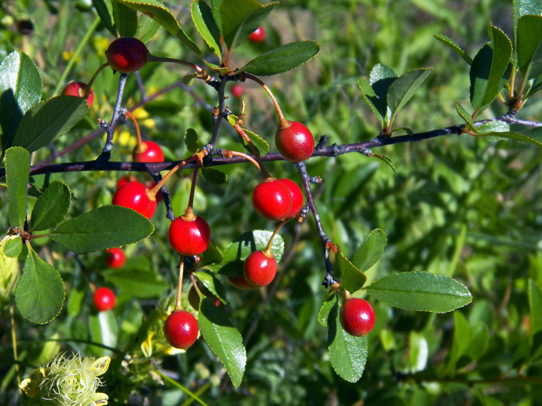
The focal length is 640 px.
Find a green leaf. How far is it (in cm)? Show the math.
Position in the image: (420, 292)
Opposite edges: (363, 288), (471, 295)
Apparent span = √((471 − 363)² + (295 − 288)²) = 108 px
Real span ≈ 2.5 cm
Distance = focal length × real span / apparent span = 640 × 2.5 / 108 = 14.8 cm
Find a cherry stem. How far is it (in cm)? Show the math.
Position in the image: (179, 285)
Opposite edges: (177, 311), (182, 254)
Apparent span = √((182 − 177)² + (311 − 254)²) = 57 px
Real span ≈ 1.4 cm
Distance = focal length × real span / apparent span = 640 × 1.4 / 57 = 15.7 cm
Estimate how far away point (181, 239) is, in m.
0.147
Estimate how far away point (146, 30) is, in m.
0.167
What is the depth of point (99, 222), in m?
0.142
